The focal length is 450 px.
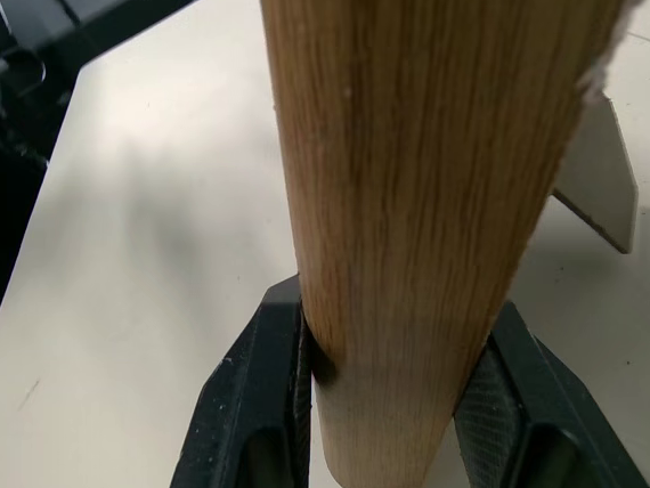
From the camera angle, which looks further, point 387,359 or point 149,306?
point 149,306

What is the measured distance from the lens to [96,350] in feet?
0.687

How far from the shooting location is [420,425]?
82mm

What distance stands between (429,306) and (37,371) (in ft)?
0.749

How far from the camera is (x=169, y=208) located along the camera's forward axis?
0.859 feet

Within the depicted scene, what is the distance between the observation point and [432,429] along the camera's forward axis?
0.082m

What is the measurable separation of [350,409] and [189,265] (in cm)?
15.9

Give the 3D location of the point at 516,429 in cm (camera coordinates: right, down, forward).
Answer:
(2.5, 2.4, 5.7)

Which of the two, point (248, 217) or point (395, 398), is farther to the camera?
point (248, 217)

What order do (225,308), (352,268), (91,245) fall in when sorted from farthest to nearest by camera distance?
(91,245) > (225,308) > (352,268)

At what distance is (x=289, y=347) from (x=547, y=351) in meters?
0.038

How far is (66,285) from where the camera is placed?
0.253m

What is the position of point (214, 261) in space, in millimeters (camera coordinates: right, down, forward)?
(-53, 9, 216)

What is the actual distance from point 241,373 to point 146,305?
17.0 cm

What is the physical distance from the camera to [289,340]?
0.065 meters

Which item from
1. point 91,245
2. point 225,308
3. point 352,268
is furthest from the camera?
point 91,245

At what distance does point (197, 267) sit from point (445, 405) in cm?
16.6

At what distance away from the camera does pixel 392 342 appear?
6.4 centimetres

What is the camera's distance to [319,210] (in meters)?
0.052

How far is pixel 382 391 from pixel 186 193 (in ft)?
0.716

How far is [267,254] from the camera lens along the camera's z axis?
205mm

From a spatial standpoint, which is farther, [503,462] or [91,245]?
[91,245]

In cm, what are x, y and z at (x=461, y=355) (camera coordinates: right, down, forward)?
(2.0, 1.6, 6.4)
